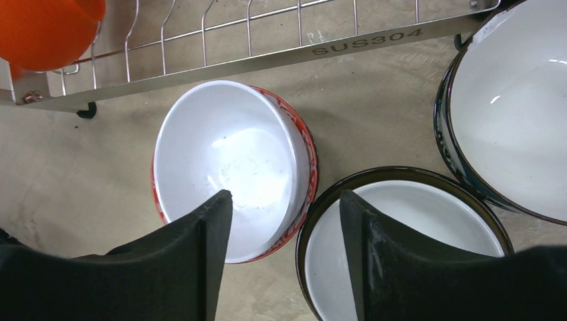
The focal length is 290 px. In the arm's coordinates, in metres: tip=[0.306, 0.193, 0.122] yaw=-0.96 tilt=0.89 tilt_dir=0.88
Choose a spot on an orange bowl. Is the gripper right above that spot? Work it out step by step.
Orange bowl: pixel (48, 28)
Going straight down, the gripper lands at: (295, 190)
Error right in the image ≈ -0.186 m
Error up in the image ≈ 0.111 m
Image right, in the arm's axes = (cos(yaw), sin(yaw)) = (cos(-0.96), sin(-0.96)) = (0.574, -0.819)
Image up, in the arm's axes = (-sin(yaw), cos(yaw)) = (0.819, 0.574)
Move = error right × image right + error up × image up = -0.186 × (0.574, -0.819) + 0.111 × (0.819, 0.574) = (-0.016, 0.216) m
Goal = tip + move = (0.306, 0.193) + (-0.016, 0.216) = (0.290, 0.409) m
Length of the move = √((-0.016)² + 0.216²) = 0.217 m
Lined up (within 0.02 m)? 0.217 ≥ 0.02, so no
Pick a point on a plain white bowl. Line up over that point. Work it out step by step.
Plain white bowl: pixel (231, 145)
Going straight down, the gripper lands at: (295, 190)
Error right in the image ≈ -0.060 m
Error up in the image ≈ 0.026 m
Image right, in the arm's axes = (cos(yaw), sin(yaw)) = (cos(-0.96), sin(-0.96)) = (0.574, -0.819)
Image up, in the arm's axes = (-sin(yaw), cos(yaw)) = (0.819, 0.574)
Move = error right × image right + error up × image up = -0.060 × (0.574, -0.819) + 0.026 × (0.819, 0.574) = (-0.013, 0.064) m
Goal = tip + move = (0.306, 0.193) + (-0.013, 0.064) = (0.293, 0.257) m
Length of the move = √((-0.013)² + 0.064²) = 0.065 m
Already lined up (within 0.02 m)? 0.065 ≥ 0.02, so no
